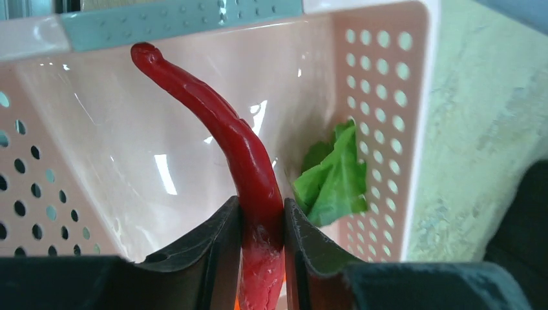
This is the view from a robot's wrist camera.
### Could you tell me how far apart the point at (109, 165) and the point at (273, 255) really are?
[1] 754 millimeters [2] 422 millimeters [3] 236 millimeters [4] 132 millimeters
[4] 132 millimeters

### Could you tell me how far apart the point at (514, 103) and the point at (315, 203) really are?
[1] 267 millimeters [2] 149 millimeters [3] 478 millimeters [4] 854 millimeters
[1] 267 millimeters

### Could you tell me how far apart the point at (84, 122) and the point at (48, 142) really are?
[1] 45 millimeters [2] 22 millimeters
[2] 22 millimeters

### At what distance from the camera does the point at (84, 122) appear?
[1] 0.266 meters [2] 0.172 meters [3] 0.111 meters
[2] 0.172 meters

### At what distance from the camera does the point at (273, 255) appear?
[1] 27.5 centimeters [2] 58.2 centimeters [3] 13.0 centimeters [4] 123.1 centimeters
[3] 13.0 centimeters

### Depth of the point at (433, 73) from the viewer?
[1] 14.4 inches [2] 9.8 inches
[2] 9.8 inches

